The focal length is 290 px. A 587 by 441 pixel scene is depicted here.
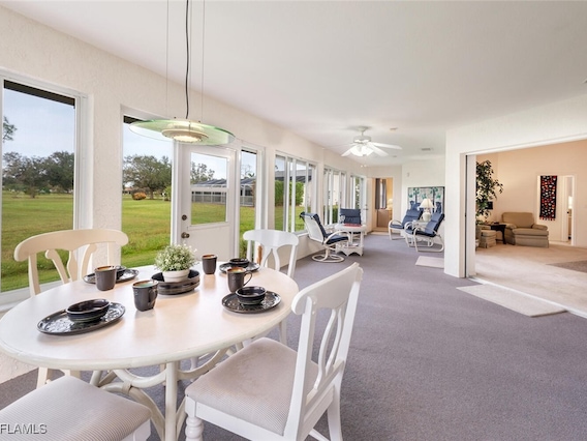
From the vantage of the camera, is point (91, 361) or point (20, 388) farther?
point (20, 388)

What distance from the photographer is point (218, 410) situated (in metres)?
1.10

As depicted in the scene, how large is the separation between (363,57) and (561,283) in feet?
14.7

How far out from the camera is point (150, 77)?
9.41 ft

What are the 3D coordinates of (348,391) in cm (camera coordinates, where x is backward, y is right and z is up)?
(-185, 36, -111)

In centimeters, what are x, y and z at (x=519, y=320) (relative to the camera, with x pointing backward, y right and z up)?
(-289, 236, -104)

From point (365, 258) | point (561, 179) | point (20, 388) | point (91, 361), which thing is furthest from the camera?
point (561, 179)

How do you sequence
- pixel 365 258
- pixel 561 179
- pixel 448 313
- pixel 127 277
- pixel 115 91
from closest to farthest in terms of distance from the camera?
pixel 127 277 < pixel 115 91 < pixel 448 313 < pixel 365 258 < pixel 561 179

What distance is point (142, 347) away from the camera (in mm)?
946

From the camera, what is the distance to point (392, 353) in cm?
230

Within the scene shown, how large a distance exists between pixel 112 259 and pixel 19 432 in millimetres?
1213

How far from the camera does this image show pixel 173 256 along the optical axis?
151cm

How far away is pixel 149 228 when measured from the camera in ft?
13.7

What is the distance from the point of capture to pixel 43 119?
90.4 inches

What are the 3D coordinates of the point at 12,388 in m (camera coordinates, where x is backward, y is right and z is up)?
(-1.94, -1.81, -1.09)

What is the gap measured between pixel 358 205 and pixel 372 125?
5.65m

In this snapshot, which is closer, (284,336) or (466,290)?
(284,336)

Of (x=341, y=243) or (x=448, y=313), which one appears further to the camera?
(x=341, y=243)

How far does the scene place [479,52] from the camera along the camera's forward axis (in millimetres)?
2272

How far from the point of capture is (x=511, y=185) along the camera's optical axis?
8270 mm

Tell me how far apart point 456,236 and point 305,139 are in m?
3.35

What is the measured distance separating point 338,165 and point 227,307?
6.97 m

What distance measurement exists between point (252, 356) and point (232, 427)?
297 mm
